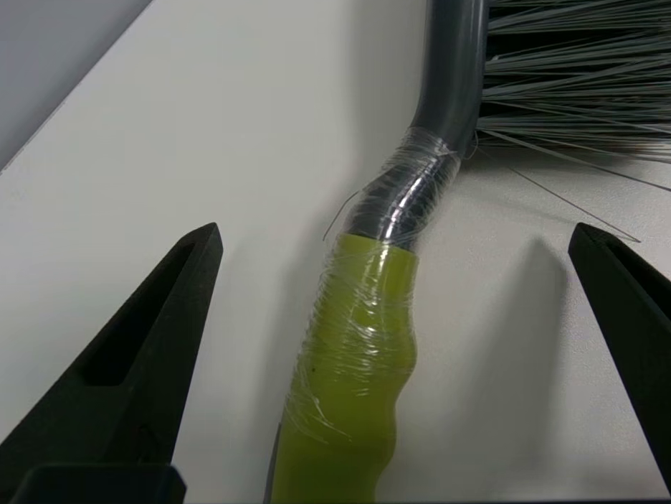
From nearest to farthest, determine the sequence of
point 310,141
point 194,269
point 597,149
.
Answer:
point 194,269 → point 597,149 → point 310,141

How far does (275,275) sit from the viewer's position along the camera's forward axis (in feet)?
0.477

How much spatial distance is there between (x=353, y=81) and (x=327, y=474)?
11.7cm

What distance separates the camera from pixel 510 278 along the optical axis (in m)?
0.132

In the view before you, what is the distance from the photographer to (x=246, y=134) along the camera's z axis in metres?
0.156

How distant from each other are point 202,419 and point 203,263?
0.059m

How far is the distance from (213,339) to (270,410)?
0.092 ft

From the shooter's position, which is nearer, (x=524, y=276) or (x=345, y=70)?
(x=524, y=276)

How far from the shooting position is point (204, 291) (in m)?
0.109

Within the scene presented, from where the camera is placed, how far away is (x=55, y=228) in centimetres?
16.2

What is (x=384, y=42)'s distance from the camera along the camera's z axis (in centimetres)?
15.3

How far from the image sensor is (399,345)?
0.110m

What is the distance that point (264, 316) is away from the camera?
0.144 metres

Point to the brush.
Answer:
[360, 355]

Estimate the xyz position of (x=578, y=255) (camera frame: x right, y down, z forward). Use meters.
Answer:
(0.061, 0.001, 0.112)

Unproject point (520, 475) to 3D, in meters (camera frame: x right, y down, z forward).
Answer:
(0.051, 0.061, 0.122)

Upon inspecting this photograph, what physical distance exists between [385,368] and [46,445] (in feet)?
0.217

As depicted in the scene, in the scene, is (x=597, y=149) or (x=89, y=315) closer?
(x=597, y=149)
